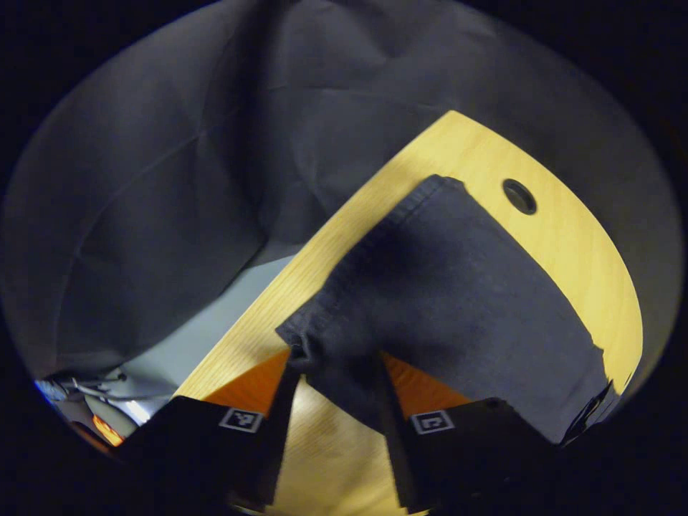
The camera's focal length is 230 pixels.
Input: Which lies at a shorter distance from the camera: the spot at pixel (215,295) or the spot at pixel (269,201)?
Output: The spot at pixel (269,201).
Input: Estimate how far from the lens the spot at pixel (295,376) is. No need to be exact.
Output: That's 4 inches.
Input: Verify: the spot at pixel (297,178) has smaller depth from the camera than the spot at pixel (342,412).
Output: no
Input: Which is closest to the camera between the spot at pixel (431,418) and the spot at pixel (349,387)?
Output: Closer: the spot at pixel (431,418)
